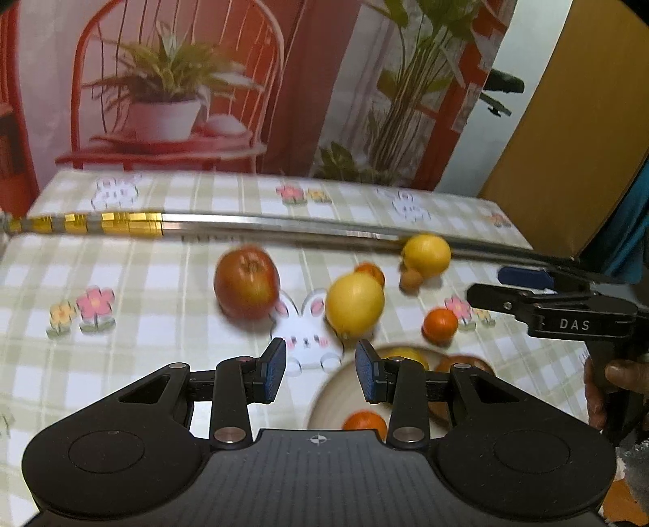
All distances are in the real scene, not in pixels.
[INFO] point (480,135) → point (296,342) length: 118.6 centimeters
[INFO] shallower of point (480,135) and point (296,342): point (296,342)
[INFO] true distance point (501,261) to point (195,106): 61.9 centimeters
[INFO] depth of point (336,126): 60.0 centimeters
[INFO] point (380,34) camera depth: 44.8 centimeters
[INFO] estimated depth of point (101,272): 25.6 centimeters
[INFO] depth to point (195,106): 47.1 centimeters
[INFO] distance between point (380,34) and point (101,272): 61.1 centimeters
